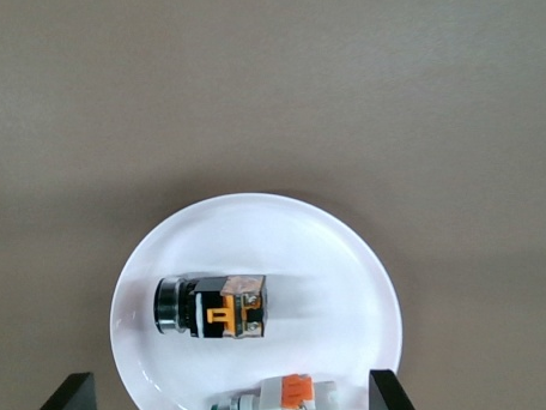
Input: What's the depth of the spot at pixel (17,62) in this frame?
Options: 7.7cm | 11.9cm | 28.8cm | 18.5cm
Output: 28.8cm
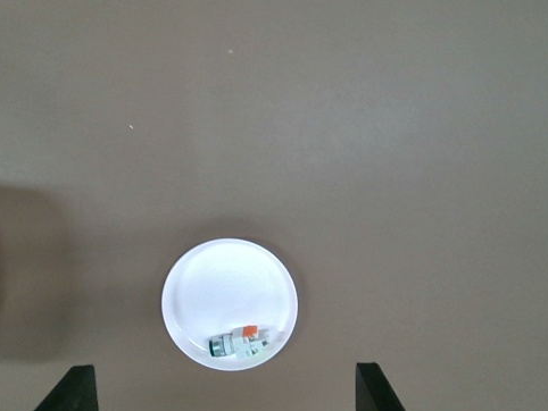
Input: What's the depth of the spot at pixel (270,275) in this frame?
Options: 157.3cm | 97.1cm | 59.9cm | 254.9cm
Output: 59.9cm
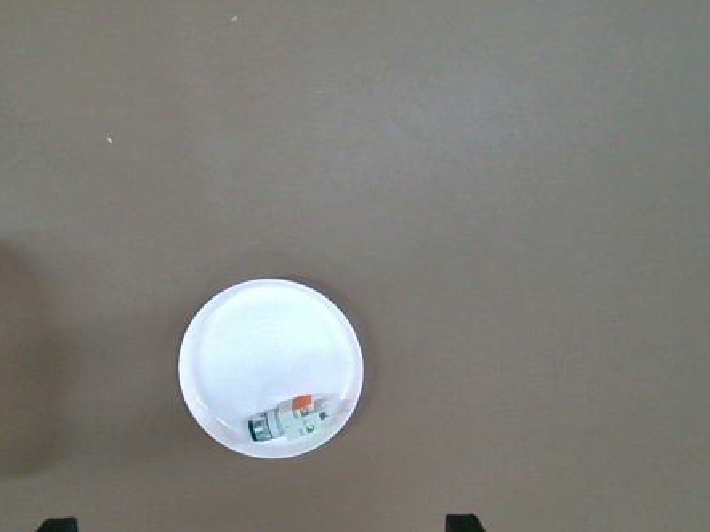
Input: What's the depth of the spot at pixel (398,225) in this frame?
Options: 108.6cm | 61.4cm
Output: 61.4cm
